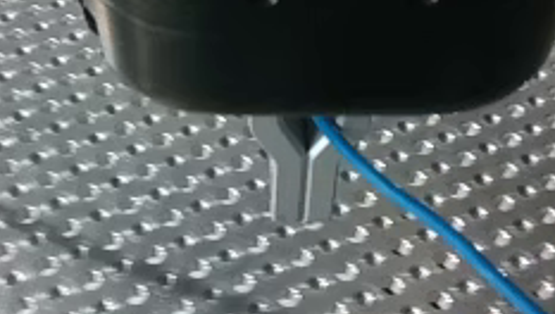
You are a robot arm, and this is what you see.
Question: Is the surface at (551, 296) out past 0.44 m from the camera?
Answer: No.

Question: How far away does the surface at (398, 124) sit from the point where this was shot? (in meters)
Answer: 0.368

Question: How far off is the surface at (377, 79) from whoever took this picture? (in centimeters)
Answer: 10.0

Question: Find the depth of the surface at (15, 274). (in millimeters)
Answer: 299

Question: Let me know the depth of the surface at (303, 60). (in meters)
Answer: 0.097

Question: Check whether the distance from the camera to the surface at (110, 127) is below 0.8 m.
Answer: Yes.

